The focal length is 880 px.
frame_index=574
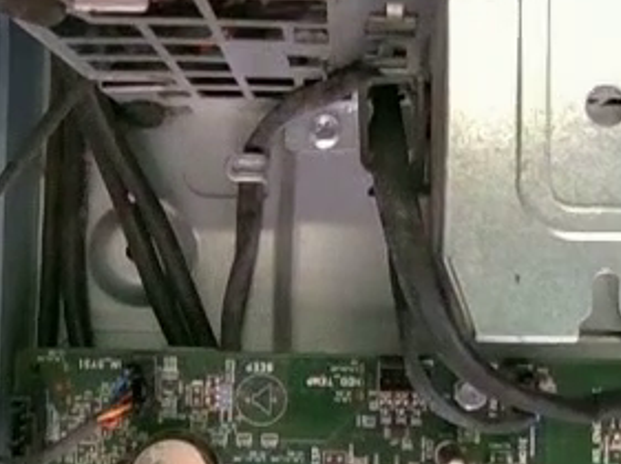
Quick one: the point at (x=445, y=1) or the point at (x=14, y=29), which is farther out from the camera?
point at (x=14, y=29)
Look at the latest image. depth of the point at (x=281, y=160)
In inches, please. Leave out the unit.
9.0
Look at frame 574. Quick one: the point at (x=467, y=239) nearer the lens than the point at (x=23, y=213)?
Yep.
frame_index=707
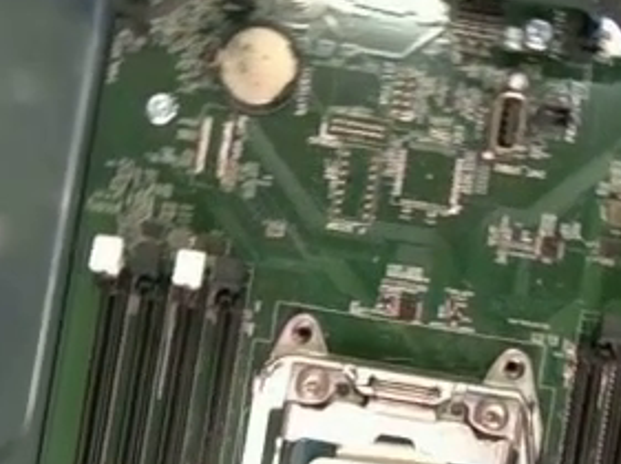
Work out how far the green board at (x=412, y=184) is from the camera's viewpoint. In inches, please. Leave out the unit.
9.1
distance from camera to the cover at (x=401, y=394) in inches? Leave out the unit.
8.7
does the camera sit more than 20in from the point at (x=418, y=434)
Nope.
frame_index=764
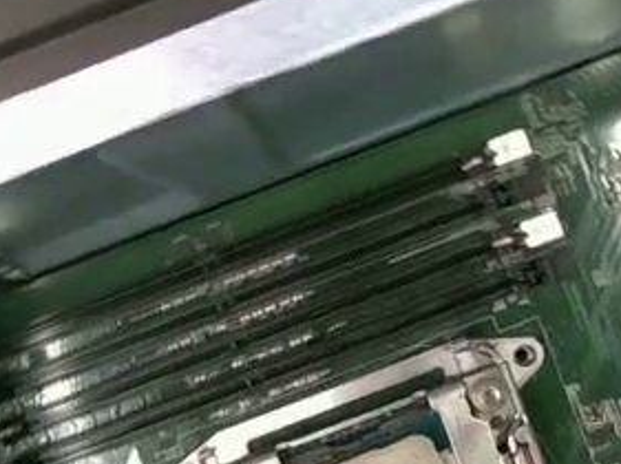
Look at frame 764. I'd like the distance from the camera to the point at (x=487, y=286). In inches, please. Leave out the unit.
8.5
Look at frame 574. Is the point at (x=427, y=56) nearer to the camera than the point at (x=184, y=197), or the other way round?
point at (x=427, y=56)
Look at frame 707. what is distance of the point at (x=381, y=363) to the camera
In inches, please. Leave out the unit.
8.9
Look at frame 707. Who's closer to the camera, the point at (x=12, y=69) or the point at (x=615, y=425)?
point at (x=12, y=69)
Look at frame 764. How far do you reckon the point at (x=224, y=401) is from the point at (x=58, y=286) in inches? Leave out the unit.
2.0
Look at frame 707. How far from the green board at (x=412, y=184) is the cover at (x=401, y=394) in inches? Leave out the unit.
2.1
